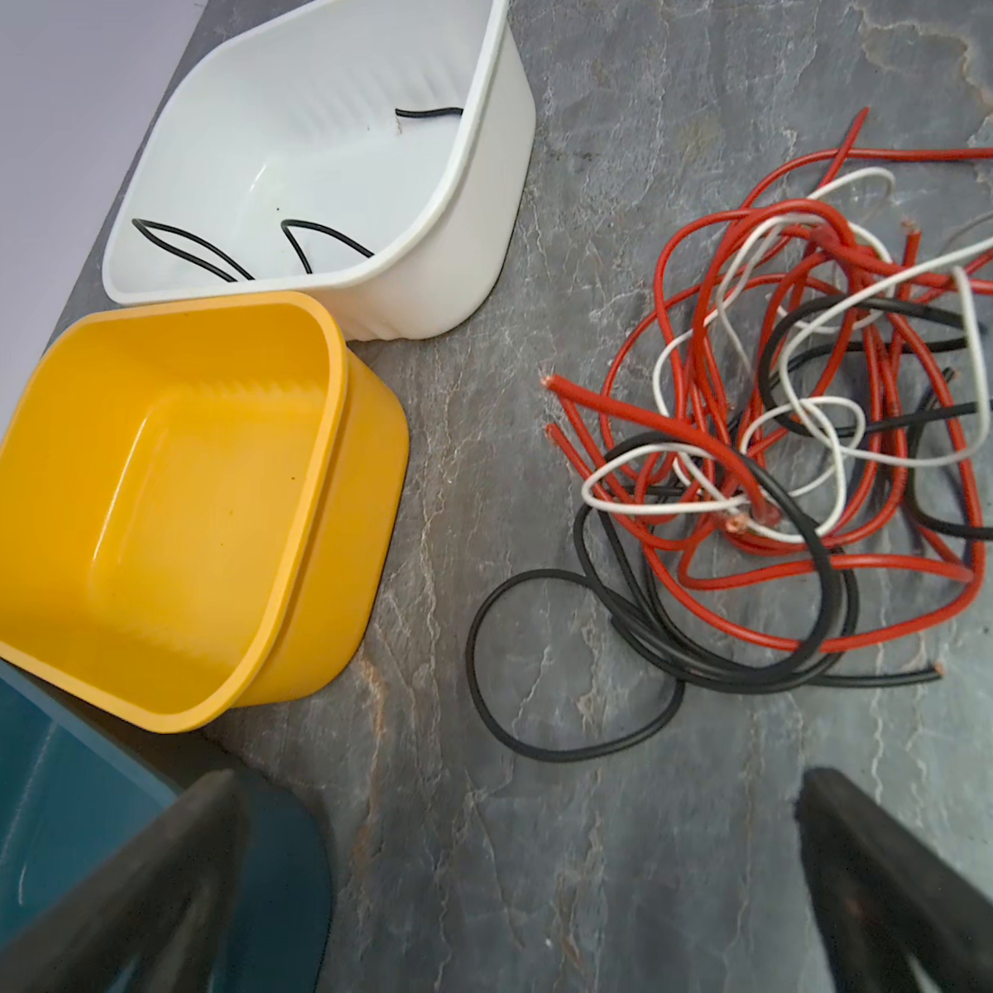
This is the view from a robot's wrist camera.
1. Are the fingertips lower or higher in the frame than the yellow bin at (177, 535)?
lower
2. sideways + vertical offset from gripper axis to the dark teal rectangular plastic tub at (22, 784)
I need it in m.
0.265 m to the left and 0.184 m down
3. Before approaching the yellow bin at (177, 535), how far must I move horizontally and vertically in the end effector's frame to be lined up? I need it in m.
0.187 m to the left and 0.078 m down
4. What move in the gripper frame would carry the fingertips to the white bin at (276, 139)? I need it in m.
0.150 m to the left, 0.116 m up and 0.369 m forward
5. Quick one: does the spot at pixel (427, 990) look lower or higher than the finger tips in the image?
lower
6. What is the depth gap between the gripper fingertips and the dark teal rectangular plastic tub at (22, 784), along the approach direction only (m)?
~0.147 m
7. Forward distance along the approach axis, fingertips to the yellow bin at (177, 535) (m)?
~0.215 m
